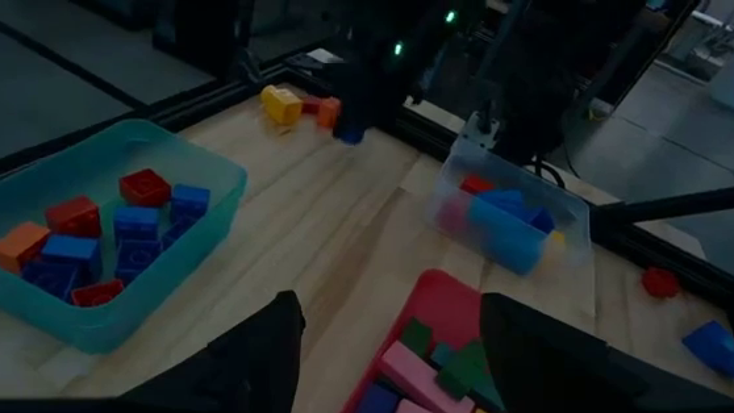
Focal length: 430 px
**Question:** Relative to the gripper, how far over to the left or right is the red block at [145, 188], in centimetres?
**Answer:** 20.1 cm left

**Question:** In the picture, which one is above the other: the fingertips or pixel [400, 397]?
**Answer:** the fingertips

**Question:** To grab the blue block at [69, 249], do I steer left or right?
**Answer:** left

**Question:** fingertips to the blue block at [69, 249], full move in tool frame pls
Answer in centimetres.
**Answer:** 21.7 cm left; 5.4 cm down; 18.5 cm forward

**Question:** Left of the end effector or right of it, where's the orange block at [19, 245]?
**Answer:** left

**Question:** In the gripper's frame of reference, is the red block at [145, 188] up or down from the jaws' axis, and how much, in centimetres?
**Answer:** 3.1 cm down

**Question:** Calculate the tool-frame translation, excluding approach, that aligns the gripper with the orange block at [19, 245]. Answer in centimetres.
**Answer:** 24.7 cm left; 4.8 cm down

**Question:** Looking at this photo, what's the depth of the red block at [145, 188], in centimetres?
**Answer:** 38.1 cm

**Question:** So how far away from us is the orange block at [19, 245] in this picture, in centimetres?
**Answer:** 29.4 cm

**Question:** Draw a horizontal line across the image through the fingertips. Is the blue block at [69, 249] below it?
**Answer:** no

